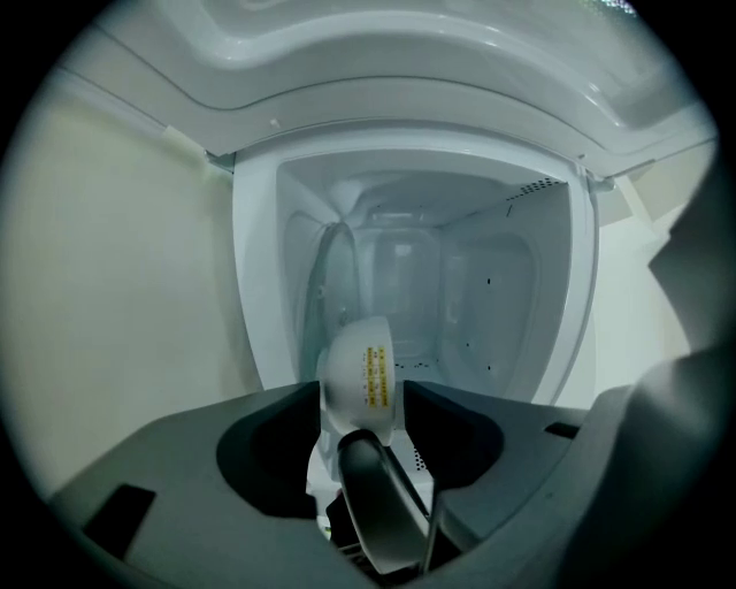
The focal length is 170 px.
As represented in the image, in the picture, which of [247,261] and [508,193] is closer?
[247,261]

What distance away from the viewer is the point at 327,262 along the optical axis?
5.92 inches

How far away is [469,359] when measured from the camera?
22.9 cm

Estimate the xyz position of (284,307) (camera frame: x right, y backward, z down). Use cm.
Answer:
(-4.5, -9.0, 0.7)

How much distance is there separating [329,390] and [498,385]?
182 millimetres

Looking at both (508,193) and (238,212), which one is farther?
(508,193)

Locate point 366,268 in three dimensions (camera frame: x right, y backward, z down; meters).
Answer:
(-0.002, -0.345, -0.052)

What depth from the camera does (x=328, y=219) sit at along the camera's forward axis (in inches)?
6.06

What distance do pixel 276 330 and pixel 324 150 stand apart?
0.322 feet

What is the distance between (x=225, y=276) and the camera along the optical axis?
90mm

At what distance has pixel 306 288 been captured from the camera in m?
0.11

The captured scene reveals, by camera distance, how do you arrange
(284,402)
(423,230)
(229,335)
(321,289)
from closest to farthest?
(284,402)
(229,335)
(321,289)
(423,230)

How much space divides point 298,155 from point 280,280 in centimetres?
6.5

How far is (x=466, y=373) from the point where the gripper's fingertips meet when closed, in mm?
204

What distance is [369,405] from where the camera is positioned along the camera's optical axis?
0.09 m

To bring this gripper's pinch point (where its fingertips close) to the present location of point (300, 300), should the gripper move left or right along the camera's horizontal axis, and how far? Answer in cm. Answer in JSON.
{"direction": "left", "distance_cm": 4.9}

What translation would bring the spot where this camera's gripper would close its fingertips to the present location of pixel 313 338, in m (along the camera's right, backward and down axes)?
(-0.047, -0.009, -0.022)

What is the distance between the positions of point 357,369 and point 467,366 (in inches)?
8.85

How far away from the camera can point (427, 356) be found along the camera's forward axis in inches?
13.81

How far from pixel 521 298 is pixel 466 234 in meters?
0.13

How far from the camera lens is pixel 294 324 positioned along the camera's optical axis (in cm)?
9.7

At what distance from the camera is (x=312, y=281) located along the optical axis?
120mm

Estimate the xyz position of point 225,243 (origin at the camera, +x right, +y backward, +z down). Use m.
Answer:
(-0.087, -0.088, -0.032)

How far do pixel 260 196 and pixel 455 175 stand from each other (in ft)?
0.38

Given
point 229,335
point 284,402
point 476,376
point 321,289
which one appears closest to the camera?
point 284,402

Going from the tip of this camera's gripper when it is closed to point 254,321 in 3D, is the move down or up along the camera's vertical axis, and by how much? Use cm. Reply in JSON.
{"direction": "up", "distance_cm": 3.8}

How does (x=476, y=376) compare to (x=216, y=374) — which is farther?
(x=476, y=376)
